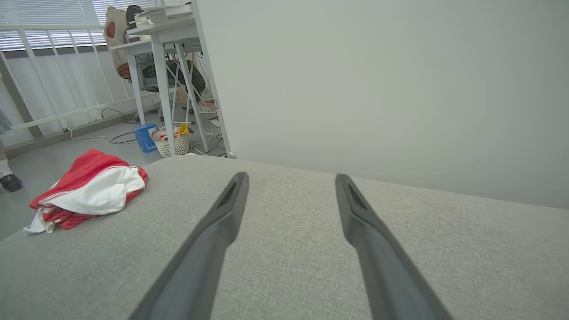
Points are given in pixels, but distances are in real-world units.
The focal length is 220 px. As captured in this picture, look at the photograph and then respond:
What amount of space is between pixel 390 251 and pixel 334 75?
560 millimetres

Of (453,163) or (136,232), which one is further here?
(453,163)

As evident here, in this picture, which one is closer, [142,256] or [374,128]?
[142,256]

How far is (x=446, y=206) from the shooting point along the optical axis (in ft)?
1.080

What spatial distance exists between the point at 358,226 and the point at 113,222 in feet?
1.410

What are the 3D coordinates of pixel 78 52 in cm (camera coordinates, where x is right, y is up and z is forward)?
(-232.7, 121.0, 238.2)

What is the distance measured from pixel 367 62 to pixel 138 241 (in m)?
0.571

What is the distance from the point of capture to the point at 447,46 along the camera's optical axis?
425 millimetres

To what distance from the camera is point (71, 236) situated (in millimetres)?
344

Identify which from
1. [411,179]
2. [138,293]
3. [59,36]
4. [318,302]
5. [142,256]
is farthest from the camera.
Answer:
[59,36]

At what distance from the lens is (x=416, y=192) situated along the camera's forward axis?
14.80 inches

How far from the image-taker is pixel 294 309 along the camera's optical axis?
8.20 inches

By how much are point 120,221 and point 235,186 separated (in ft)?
1.239

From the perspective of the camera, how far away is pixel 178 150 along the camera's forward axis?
5.127ft

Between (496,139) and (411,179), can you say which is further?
(411,179)

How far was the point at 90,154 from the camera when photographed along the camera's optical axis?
432 millimetres

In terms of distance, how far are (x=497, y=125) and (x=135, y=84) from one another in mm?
2090

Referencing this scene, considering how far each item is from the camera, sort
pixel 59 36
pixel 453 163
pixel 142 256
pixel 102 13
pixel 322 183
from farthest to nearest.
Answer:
pixel 102 13, pixel 59 36, pixel 453 163, pixel 322 183, pixel 142 256

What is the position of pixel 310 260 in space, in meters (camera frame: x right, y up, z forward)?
(0.031, -0.118, 0.253)

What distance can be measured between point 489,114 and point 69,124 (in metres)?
3.550

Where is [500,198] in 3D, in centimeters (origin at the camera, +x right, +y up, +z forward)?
(49.9, -9.2, 48.5)

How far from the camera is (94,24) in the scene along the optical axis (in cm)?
244.1

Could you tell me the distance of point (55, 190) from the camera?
0.384m
